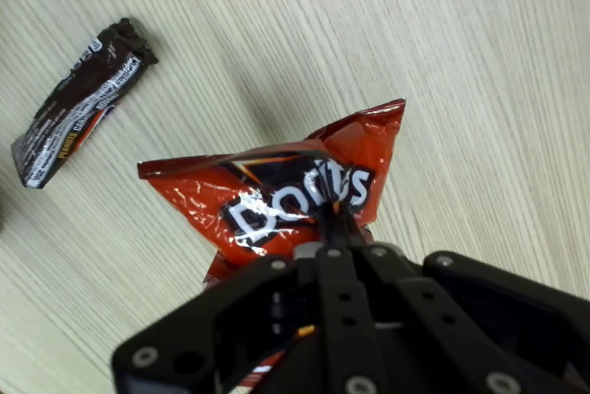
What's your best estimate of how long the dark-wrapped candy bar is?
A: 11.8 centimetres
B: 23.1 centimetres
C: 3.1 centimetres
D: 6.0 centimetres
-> A
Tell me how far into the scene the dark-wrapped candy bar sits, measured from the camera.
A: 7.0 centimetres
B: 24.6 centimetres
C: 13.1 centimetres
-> B
